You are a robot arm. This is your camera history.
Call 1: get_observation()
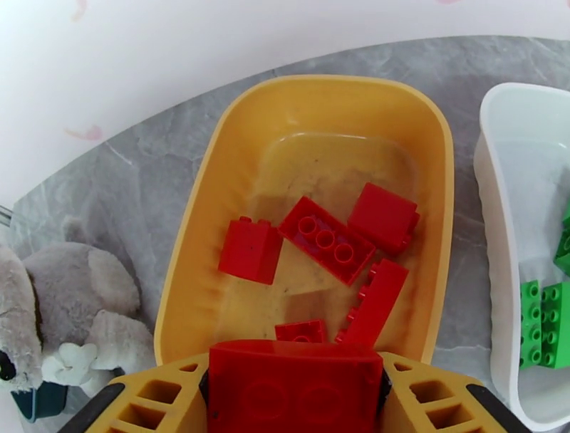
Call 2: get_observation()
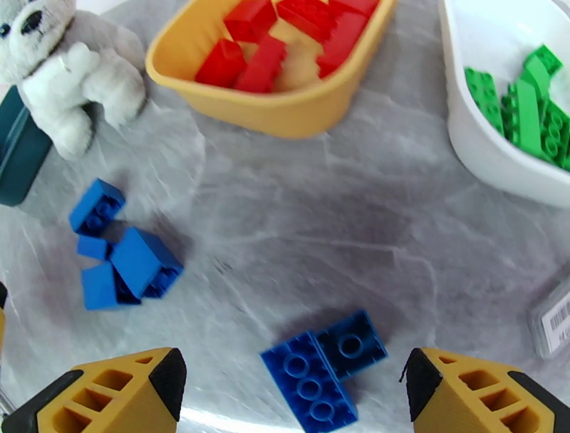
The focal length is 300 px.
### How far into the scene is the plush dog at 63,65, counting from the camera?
0.165 m

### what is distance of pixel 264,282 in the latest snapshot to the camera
0.191 m

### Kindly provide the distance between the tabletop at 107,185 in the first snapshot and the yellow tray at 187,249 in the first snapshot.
0.214 m

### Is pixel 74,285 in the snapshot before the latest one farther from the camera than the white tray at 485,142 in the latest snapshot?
yep

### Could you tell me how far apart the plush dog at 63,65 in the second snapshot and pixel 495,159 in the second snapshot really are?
0.323 m

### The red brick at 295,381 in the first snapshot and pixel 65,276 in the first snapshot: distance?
0.214 m

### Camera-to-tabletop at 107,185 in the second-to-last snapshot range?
0.319 m

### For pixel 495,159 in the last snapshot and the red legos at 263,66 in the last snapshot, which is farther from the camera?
the red legos at 263,66 in the last snapshot

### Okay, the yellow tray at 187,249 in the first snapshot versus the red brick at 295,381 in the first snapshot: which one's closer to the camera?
the red brick

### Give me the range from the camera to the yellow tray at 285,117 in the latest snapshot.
0.169 m

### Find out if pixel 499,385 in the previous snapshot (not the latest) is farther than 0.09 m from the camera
yep

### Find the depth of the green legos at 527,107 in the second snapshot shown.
0.151 m

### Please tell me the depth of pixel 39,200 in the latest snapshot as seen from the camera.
0.263 m

